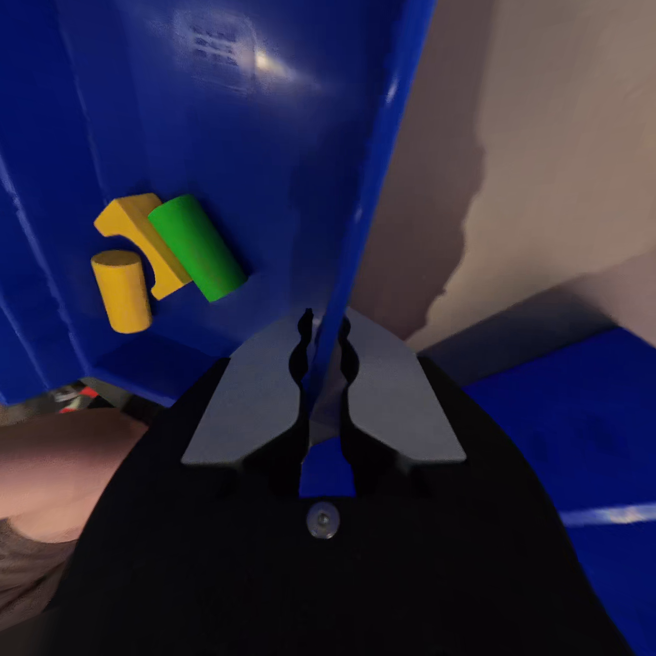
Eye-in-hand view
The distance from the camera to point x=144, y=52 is 14.6 cm.
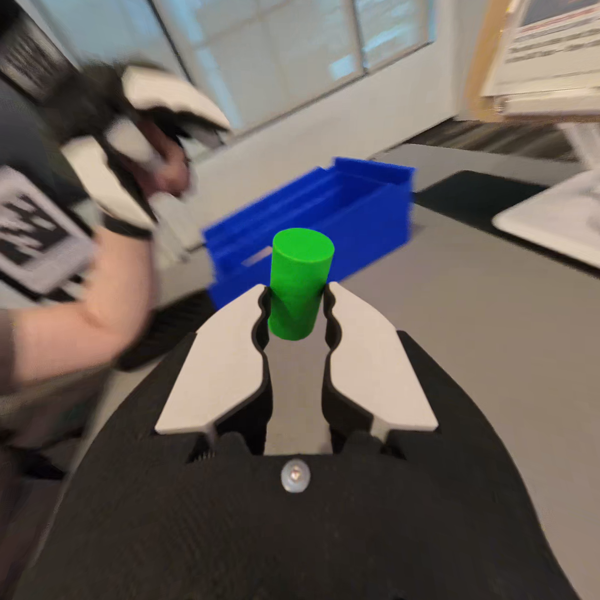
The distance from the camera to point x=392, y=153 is 65.3 cm.
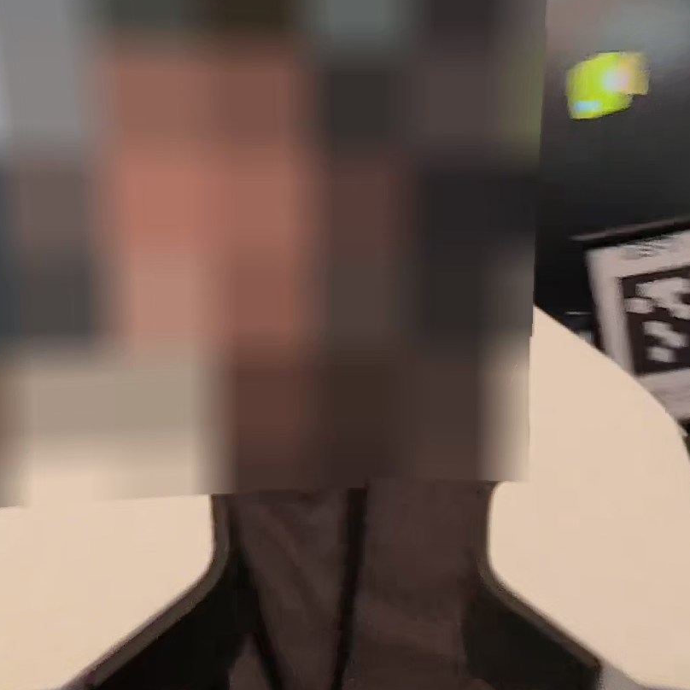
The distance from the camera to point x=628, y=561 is 7.4 cm.
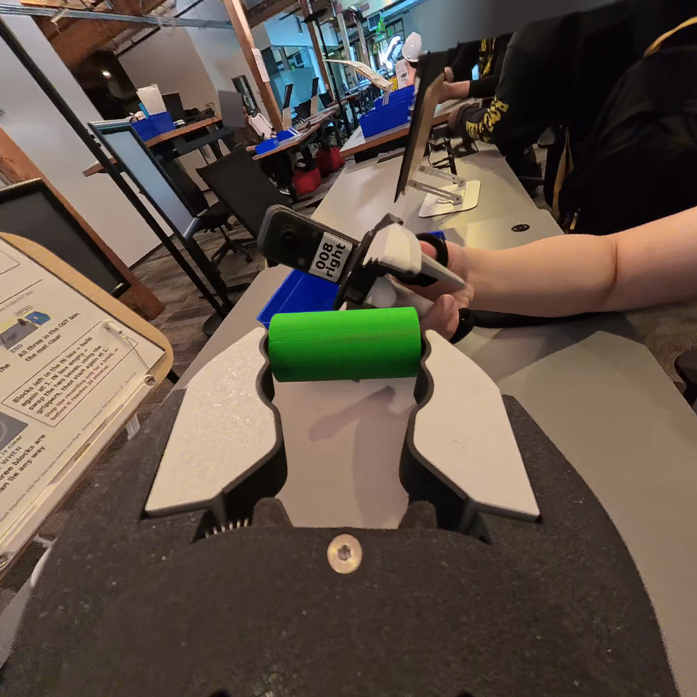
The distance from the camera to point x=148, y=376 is 36.8 cm.
